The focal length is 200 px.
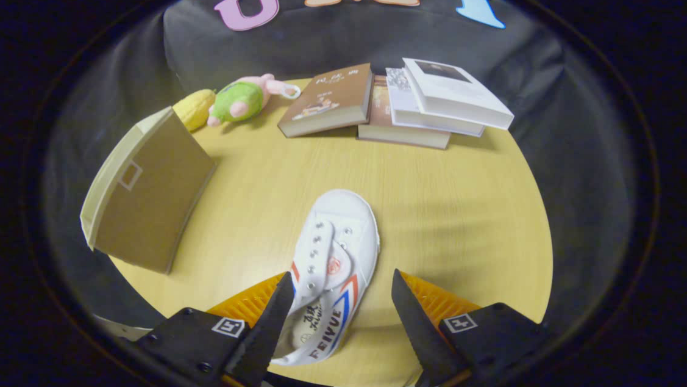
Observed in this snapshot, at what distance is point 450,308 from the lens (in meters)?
0.082

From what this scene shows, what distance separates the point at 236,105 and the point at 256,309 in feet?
1.412

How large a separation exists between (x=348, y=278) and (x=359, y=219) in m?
0.075

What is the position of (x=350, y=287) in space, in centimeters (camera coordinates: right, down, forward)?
(0.7, 11.0, 18.5)

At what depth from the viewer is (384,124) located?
317mm

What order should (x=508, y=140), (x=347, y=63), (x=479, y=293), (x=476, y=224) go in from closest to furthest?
(x=479, y=293) < (x=476, y=224) < (x=508, y=140) < (x=347, y=63)

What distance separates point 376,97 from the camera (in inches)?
14.63

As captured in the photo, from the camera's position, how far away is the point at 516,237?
21.6 centimetres

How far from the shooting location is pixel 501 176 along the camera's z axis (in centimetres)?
27.4

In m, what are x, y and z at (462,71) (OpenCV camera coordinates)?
(0.285, -0.344, 0.330)

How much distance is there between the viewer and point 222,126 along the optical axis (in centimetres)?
45.7

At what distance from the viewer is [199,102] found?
42.9cm

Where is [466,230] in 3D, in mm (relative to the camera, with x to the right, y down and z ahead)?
(172, 58, 238)

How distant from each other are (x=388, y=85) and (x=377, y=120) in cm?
11.2

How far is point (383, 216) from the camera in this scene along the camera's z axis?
26.7 centimetres

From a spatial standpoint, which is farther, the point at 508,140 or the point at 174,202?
the point at 508,140

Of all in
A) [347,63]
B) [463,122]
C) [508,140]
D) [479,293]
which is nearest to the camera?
[479,293]

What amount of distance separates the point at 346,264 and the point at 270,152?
0.282 metres

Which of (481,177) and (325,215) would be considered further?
(481,177)

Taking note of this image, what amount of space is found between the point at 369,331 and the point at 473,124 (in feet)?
1.265

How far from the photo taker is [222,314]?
0.074 meters

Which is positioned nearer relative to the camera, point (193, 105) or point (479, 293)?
point (479, 293)

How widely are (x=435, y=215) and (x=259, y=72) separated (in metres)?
0.874
